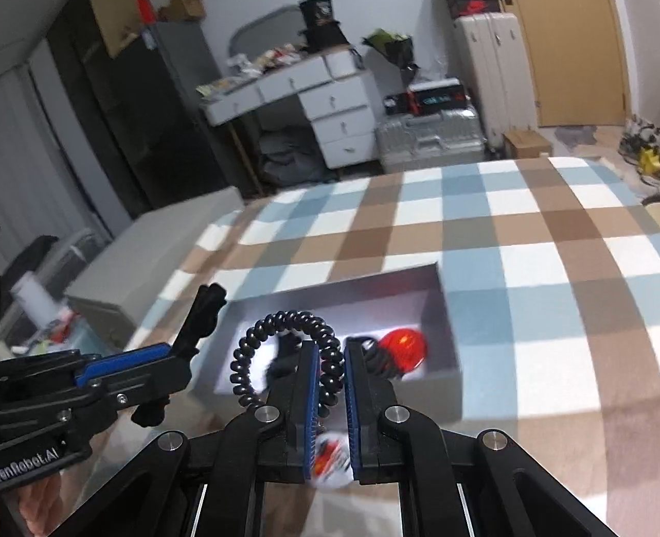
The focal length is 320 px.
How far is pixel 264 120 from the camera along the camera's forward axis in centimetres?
204.3

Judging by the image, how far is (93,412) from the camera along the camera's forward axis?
86mm

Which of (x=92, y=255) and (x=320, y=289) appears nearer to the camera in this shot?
(x=320, y=289)

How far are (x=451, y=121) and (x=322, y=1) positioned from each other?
879 mm

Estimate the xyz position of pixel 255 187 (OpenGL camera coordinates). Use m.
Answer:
(-0.514, 0.556, -2.099)

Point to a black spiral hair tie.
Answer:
(272, 349)

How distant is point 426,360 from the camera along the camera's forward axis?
0.746 ft

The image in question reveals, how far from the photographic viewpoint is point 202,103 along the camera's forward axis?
164.2cm

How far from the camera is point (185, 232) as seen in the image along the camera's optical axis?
0.528 metres

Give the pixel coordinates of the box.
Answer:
[438,325]

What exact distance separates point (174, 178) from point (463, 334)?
2.297 m

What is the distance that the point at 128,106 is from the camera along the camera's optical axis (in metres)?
1.706

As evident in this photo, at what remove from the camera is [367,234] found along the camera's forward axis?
40.5cm

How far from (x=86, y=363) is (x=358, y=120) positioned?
5.275 feet

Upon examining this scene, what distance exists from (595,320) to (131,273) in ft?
2.103

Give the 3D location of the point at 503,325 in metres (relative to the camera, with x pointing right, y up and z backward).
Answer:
(0.141, -0.046, -0.227)

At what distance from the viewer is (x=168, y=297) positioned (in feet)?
1.476

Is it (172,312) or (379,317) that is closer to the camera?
(379,317)

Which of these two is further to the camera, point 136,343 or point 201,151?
point 201,151
